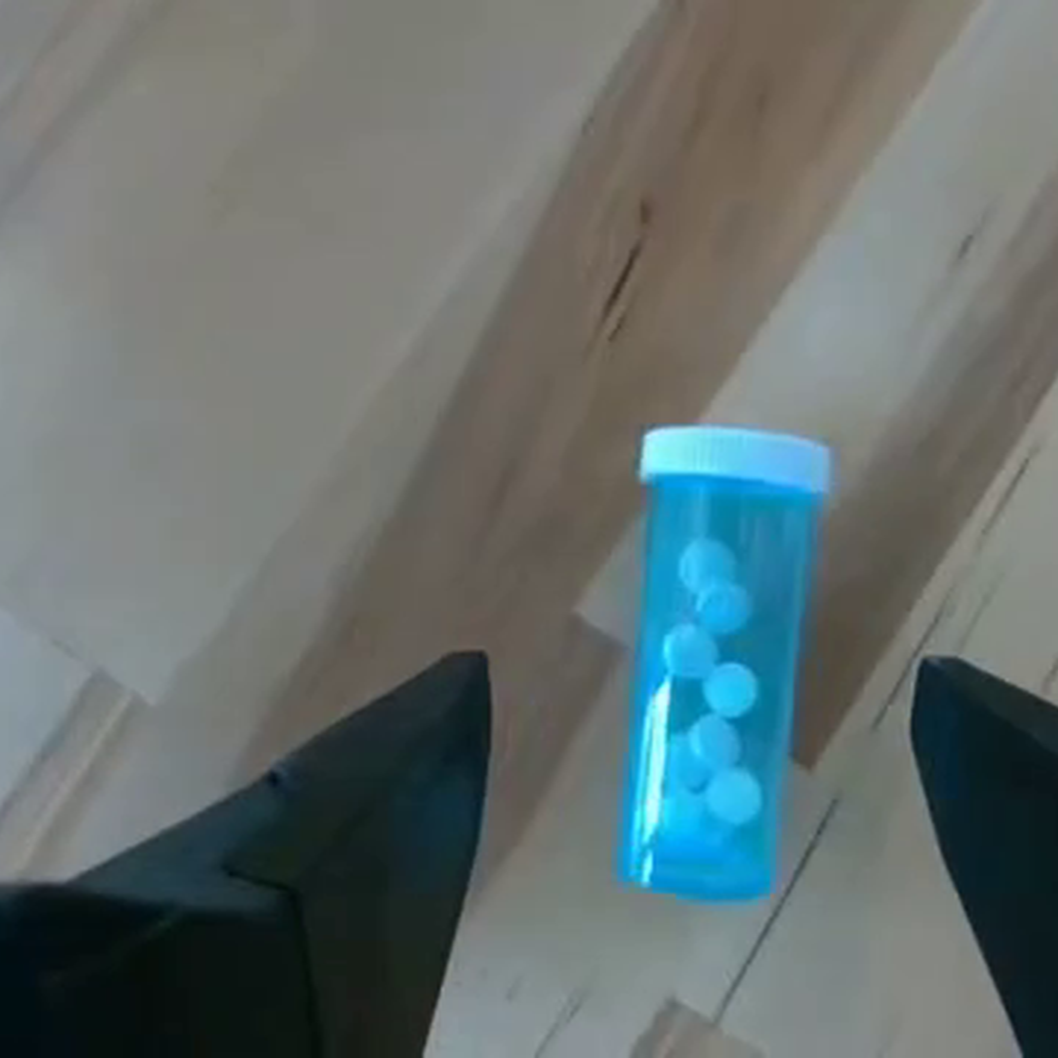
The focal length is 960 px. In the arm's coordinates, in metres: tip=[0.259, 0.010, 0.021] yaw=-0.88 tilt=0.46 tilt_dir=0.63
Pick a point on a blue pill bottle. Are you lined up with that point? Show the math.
Blue pill bottle: at (712, 662)
Going straight down, the gripper lands at: (702, 691)
Offset right in the picture ~ 0.001 m
Offset up in the picture ~ 0.004 m
Picture right, in the arm's axes = (cos(yaw), sin(yaw)) = (cos(-0.88), sin(-0.88)) = (0.637, -0.771)
Picture up, in the arm's axes = (-sin(yaw), cos(yaw)) = (0.771, 0.637)
Move = offset right * picture right + offset up * picture up = 0.001 * (0.637, -0.771) + 0.004 * (0.771, 0.637) = (0.004, 0.002) m
New position = tip + move = (0.259, 0.010) + (0.004, 0.002) = (0.263, 0.012) m
Length of the move = sqrt(0.004**2 + 0.002**2) = 0.004 m
Lined up (within 0.02 m)? 0.004 < 0.02, so yes
